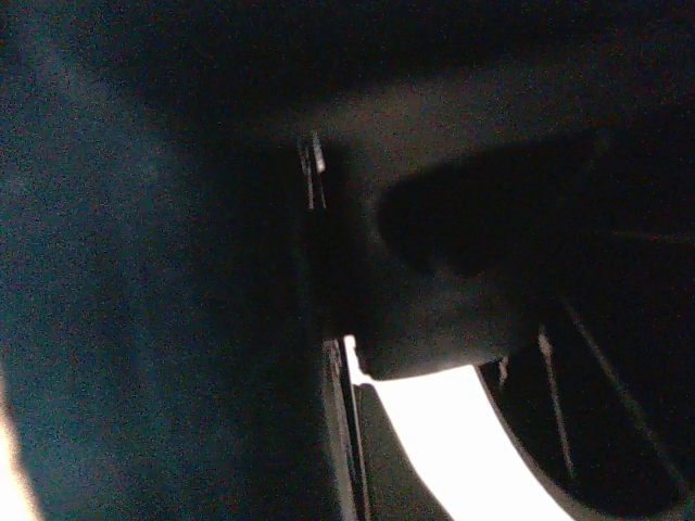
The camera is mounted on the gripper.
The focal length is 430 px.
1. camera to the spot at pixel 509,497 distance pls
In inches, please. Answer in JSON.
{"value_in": 8.3}
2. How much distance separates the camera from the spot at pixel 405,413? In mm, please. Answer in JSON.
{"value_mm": 208}
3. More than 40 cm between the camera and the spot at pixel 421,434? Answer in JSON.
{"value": false}
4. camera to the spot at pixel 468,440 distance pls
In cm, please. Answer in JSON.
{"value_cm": 21.0}
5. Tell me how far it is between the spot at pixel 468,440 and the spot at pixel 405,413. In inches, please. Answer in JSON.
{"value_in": 1.4}
